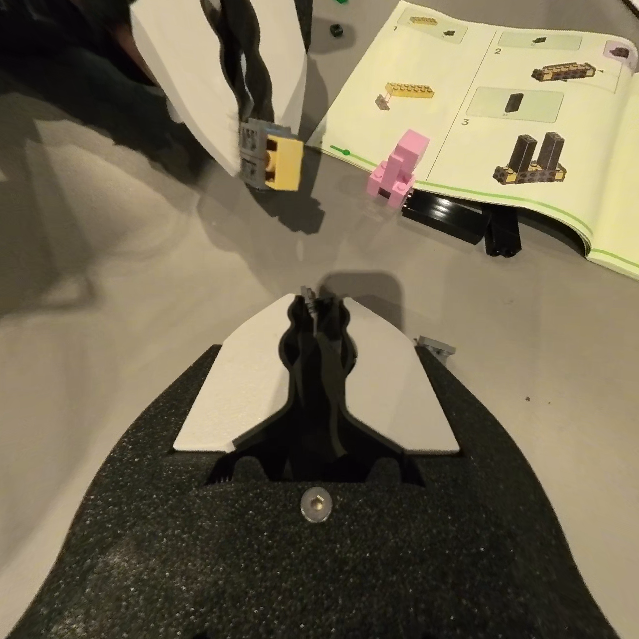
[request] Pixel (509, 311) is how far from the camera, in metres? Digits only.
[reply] 0.153
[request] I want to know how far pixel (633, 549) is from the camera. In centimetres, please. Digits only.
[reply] 12.1
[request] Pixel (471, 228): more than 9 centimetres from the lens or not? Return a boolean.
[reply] True
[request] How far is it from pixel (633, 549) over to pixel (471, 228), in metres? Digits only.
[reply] 0.170
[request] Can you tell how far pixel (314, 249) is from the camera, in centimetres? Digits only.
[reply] 16.2
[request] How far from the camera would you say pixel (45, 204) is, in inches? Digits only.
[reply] 6.6
